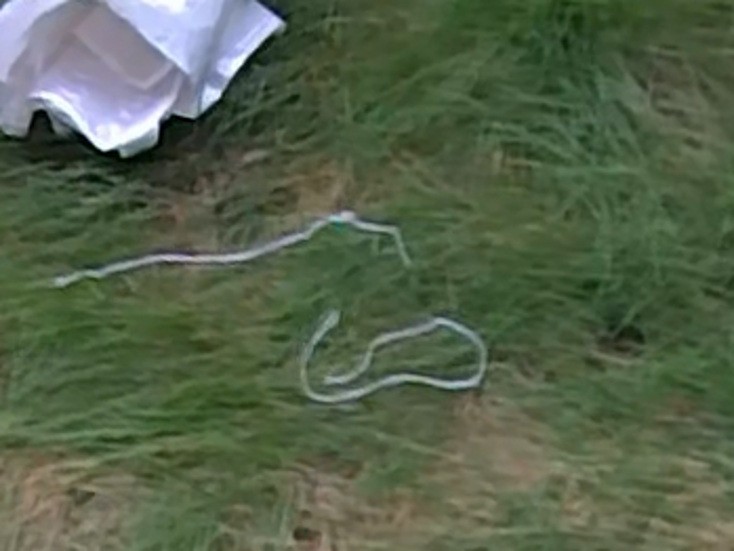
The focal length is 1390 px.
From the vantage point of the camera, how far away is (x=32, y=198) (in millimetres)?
935

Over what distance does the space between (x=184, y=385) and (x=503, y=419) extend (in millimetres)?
201

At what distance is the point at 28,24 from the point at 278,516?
1.234ft

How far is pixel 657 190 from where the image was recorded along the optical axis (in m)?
0.993

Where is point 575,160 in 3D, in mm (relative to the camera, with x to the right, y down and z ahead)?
(144, -80, 1008)

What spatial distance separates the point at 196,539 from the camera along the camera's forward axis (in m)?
0.685

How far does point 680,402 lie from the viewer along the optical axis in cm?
88.4

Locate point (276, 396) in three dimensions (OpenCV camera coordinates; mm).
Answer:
(-54, 72, 817)

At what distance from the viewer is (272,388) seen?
2.697ft

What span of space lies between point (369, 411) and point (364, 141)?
24.3cm

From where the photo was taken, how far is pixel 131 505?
2.354 feet

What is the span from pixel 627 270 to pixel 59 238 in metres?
0.374

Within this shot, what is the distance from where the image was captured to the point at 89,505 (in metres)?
0.713

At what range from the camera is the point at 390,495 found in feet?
2.536

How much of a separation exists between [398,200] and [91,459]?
1.022 ft

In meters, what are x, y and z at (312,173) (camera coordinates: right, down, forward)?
(-0.040, -0.072, 0.987)

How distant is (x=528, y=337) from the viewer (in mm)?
899

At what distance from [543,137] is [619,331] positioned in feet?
0.573
